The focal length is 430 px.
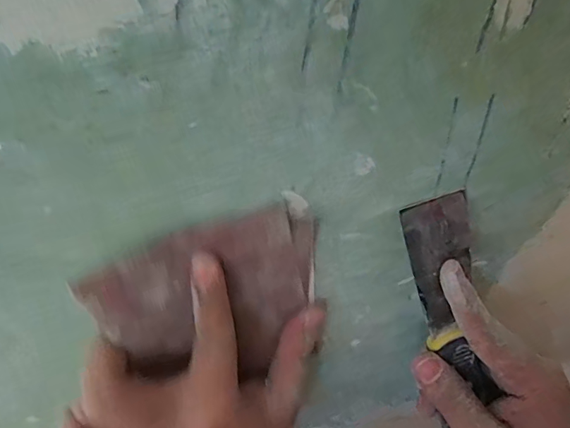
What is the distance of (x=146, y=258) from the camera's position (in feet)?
0.634

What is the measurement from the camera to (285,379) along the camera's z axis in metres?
0.248

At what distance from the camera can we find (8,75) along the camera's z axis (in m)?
0.145

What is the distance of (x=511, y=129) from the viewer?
0.211 meters

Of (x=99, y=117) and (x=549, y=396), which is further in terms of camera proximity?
(x=549, y=396)

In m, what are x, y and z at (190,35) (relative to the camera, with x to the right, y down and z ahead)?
(-0.033, -0.062, 0.149)

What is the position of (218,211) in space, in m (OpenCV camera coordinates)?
(-0.031, -0.001, 0.199)

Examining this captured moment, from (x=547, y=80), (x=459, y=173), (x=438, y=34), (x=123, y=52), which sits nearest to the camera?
(x=123, y=52)

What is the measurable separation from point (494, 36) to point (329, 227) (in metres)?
0.112

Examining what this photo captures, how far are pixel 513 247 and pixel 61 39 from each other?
0.867 feet

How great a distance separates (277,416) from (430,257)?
0.125 meters

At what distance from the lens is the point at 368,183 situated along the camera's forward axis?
0.211m

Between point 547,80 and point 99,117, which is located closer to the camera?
point 99,117

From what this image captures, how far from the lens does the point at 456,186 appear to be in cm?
22.4

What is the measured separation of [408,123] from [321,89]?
0.153ft

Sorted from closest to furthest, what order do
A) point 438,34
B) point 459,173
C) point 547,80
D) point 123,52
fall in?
point 123,52, point 438,34, point 547,80, point 459,173

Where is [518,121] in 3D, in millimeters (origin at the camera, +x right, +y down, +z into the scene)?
(114, -45, 208)

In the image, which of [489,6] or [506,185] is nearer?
[489,6]

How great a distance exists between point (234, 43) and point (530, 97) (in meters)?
0.141

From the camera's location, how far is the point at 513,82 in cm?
19.2

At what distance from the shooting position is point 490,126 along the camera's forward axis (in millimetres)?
205

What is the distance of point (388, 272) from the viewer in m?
0.256

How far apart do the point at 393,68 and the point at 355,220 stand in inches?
3.13
